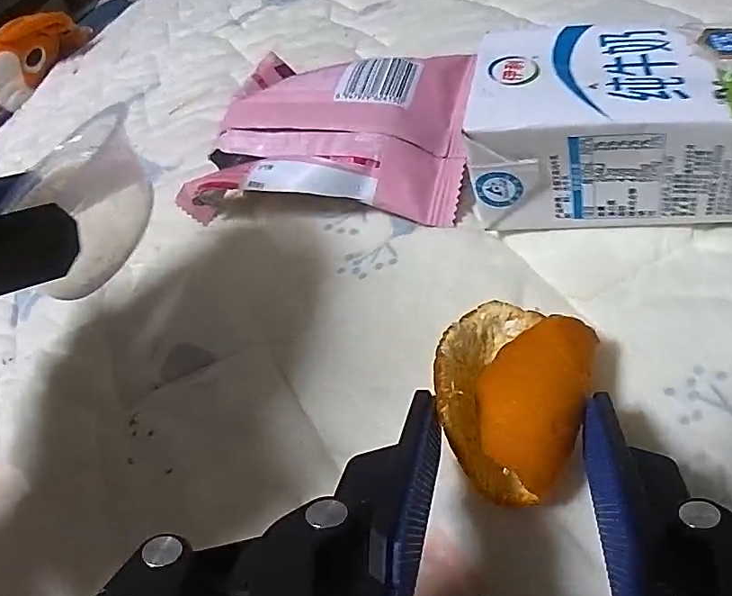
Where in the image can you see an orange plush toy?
[4,66]

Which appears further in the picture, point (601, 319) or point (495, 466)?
point (601, 319)

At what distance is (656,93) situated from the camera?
5.14 inches

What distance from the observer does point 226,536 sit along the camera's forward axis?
0.481 ft

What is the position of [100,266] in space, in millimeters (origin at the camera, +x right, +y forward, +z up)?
(-79, 149, 8)

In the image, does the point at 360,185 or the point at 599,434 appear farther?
the point at 360,185

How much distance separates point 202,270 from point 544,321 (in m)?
0.146

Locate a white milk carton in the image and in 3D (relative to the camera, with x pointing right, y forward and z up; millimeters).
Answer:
[642, 129], at (72, 129, 45)

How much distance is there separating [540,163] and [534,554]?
10.5 centimetres

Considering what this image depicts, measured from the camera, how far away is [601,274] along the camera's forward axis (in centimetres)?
15.3

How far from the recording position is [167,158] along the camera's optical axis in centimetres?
29.7

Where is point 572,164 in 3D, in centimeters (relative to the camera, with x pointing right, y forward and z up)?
(5.7, 14.6, 3.8)

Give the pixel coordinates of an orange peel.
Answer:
[516, 408]

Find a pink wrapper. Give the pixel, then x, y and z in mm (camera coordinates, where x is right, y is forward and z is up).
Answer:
(345, 119), at (-9, 198, 65)

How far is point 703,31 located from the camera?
0.145 m

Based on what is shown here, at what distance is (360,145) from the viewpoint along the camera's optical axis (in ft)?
0.634

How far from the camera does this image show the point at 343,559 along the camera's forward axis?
0.255 ft

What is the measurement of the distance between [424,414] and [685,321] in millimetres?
79

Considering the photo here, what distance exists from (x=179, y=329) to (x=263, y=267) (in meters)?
0.041

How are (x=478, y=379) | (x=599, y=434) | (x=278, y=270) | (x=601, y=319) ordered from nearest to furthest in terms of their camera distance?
(x=599, y=434), (x=478, y=379), (x=601, y=319), (x=278, y=270)

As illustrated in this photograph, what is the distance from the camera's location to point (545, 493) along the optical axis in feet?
0.365
